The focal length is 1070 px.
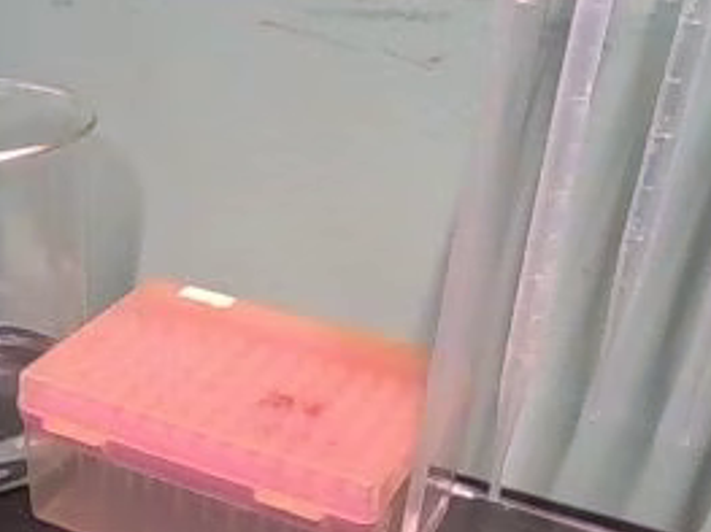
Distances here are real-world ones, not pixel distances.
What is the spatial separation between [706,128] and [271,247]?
14.2 cm

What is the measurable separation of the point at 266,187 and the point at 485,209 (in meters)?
0.097

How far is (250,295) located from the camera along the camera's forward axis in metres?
0.383

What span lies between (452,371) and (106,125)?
0.155 metres

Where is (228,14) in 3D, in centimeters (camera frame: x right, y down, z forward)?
(-4.1, -8.0, 35.0)

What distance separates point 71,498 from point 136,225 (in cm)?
11.2

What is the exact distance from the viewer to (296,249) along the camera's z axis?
1.217 ft

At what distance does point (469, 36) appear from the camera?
0.329 metres

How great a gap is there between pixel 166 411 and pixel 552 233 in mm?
123

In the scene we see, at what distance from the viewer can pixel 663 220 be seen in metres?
0.322

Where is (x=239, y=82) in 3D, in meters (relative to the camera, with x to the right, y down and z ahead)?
(-0.039, -0.060, 0.356)

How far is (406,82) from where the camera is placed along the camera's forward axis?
13.37 inches

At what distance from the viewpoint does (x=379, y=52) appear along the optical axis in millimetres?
338

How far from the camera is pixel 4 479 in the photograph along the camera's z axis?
1.091 feet

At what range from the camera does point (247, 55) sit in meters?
0.352

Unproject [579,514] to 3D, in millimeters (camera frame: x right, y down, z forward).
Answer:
(75, 84, 363)

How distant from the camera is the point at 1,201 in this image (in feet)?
0.971

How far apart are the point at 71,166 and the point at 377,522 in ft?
0.447
